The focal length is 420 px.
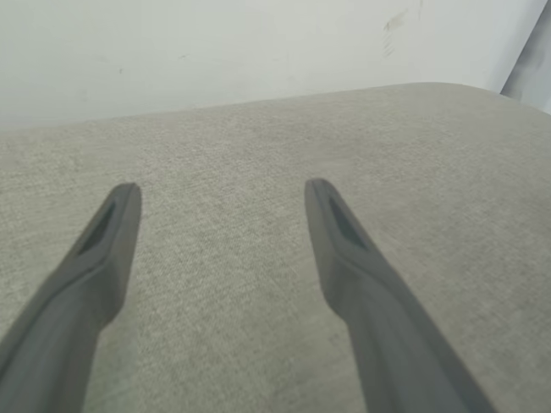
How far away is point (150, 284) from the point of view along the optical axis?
15.1 centimetres

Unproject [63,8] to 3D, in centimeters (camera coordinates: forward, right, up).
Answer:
(35.1, -19.5, 18.2)

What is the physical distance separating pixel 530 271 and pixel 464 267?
1.37 inches

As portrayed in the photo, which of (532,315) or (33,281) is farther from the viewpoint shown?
(532,315)

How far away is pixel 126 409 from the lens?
0.380 ft

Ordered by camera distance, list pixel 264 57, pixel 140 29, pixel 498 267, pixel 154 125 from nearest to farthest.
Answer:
pixel 498 267, pixel 154 125, pixel 140 29, pixel 264 57

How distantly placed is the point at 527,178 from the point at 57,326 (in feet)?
1.00

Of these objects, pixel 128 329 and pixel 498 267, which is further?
pixel 498 267

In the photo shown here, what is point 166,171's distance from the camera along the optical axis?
214 millimetres

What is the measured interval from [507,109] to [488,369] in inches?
13.56

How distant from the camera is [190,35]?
1.455 ft

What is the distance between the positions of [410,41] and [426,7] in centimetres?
5.6

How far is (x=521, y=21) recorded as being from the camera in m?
0.85

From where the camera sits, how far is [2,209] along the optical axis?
0.552 ft

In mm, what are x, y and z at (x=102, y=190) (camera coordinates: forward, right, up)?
(191, -82, 8)

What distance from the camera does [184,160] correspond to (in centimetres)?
22.7

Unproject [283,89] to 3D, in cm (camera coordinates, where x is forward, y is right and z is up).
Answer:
(57.7, 1.2, 16.7)

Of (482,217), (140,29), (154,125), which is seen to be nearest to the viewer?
(482,217)

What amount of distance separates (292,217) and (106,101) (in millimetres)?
320

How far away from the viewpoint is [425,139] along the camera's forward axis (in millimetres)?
312

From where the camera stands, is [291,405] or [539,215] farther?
[539,215]

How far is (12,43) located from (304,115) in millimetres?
270

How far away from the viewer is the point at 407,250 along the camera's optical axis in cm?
19.4
